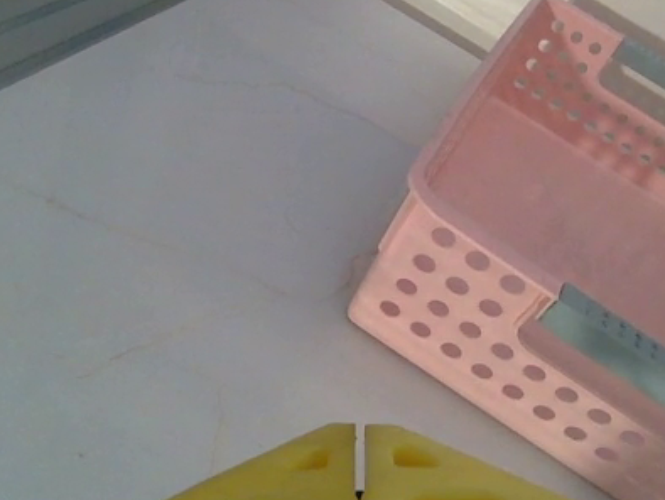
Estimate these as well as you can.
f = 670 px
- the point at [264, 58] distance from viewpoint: 39.9 centimetres
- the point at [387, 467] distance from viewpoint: 7.9 centimetres
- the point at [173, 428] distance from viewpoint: 22.8 centimetres
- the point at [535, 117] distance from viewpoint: 47.0 centimetres
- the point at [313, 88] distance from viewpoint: 39.7 centimetres
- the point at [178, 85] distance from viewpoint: 35.0 centimetres
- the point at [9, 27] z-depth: 35.2 centimetres
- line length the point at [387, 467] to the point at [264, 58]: 35.3 centimetres
